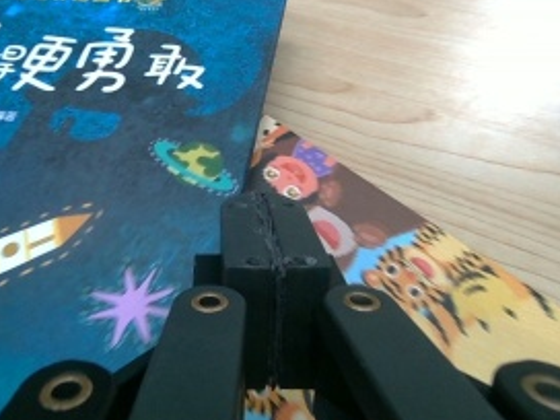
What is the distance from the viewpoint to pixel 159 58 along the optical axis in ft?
0.518

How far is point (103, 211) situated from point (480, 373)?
10.7 cm

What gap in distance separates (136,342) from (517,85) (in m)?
0.176

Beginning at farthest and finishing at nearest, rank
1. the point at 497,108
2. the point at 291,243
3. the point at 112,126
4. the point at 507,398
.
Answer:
the point at 497,108
the point at 112,126
the point at 291,243
the point at 507,398

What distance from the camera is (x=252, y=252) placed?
8.0cm

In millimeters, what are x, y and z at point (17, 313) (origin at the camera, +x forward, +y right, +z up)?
(109, -68, -27)

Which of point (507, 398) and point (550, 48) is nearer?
point (507, 398)

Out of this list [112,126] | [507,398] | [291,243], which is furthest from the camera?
[112,126]

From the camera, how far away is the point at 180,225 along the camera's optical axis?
124mm

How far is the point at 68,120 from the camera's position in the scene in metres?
0.143

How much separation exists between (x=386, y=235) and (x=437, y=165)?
53 mm

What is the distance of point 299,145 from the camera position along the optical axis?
0.489 feet

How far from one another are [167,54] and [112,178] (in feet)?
0.183

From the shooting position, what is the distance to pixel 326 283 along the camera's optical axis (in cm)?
7.7

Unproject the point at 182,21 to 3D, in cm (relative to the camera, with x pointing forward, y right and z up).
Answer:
(16.8, -3.8, 7.3)

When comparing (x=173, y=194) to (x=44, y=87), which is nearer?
(x=173, y=194)

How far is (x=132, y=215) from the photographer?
12.5 centimetres

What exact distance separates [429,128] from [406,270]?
7.5cm

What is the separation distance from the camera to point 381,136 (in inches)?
7.01

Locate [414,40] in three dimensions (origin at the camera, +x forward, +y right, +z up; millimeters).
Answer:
(206, 59, 75)

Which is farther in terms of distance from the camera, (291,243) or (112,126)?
(112,126)

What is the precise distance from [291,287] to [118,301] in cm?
5.8

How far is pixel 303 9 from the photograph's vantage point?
0.217 m
